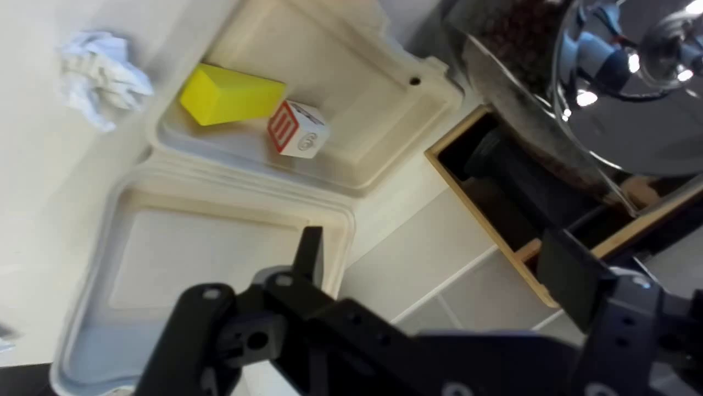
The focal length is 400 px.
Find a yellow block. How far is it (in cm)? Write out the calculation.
Location: (226, 97)
Endpoints: (225, 122), (237, 72)
Size in the image = √((237 − 225)² + (122 − 72)²) = 51 px
Actual size ≈ 3.2 cm
Depth = focal length × actual size ÷ size in the image = 400 × 3.2 ÷ 51 = 25.1 cm
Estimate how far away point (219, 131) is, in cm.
28.0
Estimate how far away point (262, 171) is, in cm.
30.4
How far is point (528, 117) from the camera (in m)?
0.266
